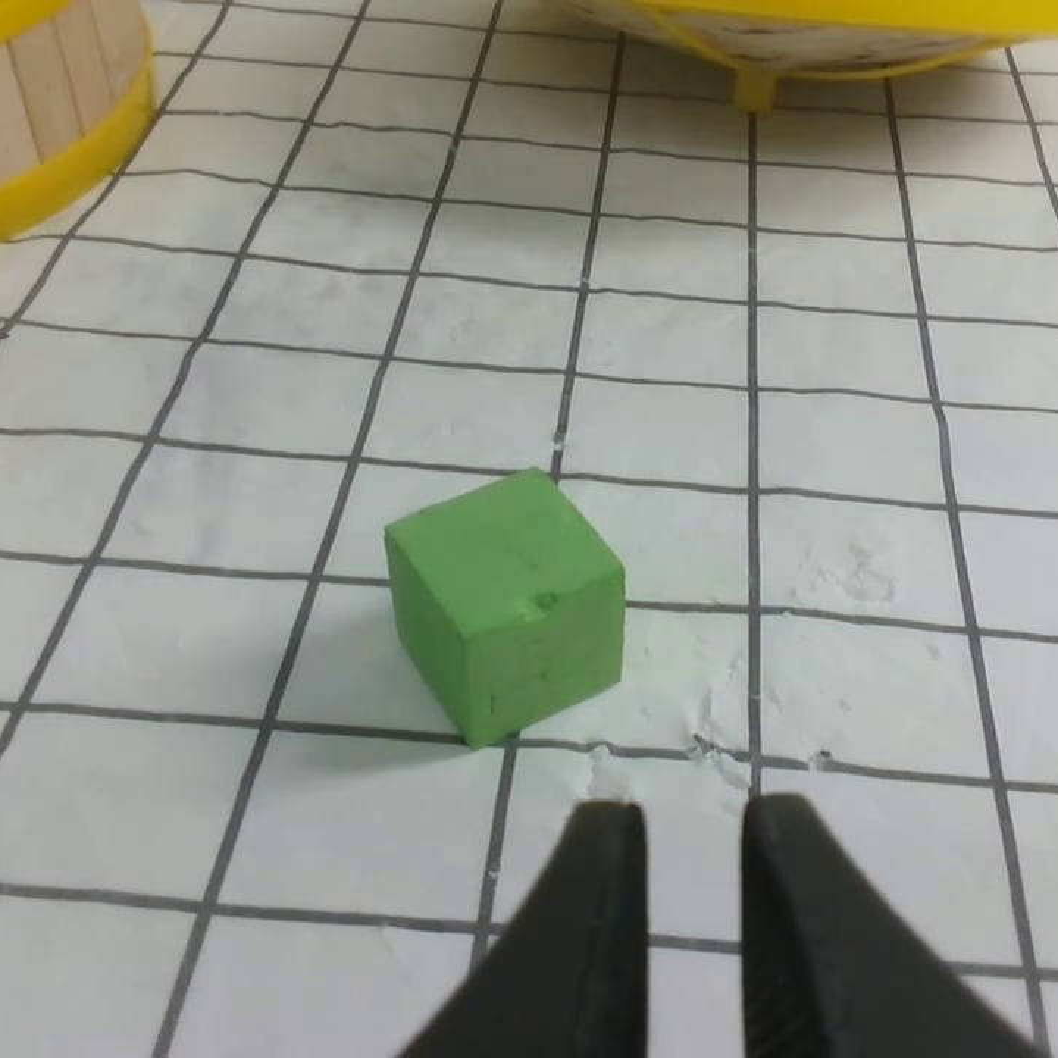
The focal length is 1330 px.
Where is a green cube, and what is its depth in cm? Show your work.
Pixel: (506, 600)
Opposite edges: (458, 495), (563, 709)
Size in the image = sqrt((563 - 458)^2 + (709 - 495)^2) = 238 px
True size: about 4.7 cm
Distance from the camera = focal length * true size / size in the image = 1330 * 4.7 / 238 = 26.3 cm
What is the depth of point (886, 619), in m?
0.290
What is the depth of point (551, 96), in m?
0.458
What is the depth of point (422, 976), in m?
0.227
